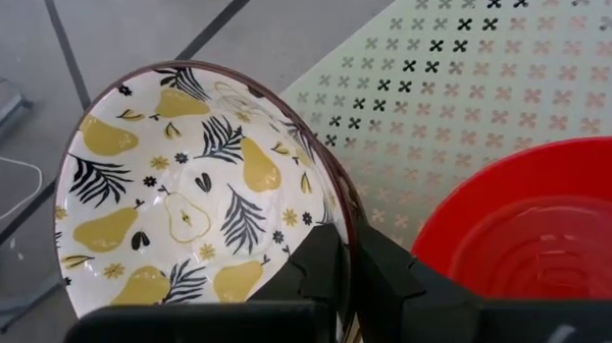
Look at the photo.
> Identify whichever of pixel [9, 161] and pixel [105, 275] lies farther from the camera.
My answer is pixel [9, 161].
> Quick one: depth of pixel [155, 247]?
Roughly 0.164 metres from the viewpoint.
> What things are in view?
Pear-patterned dish, red container, pale perforated surface, dark gripper, grey tiled floor
> Estimate, in the real 3D scene, the distance from pixel [155, 220] to the pear-patterned bowl at pixel [183, 190].
Straight line: 0.021 metres.
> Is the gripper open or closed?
It looks closed on the rim of the patterned dish.
> How far back from the lens is pixel [316, 65]?
Somewhere near 0.203 metres.
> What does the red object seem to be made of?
Smooth plastic, it seems
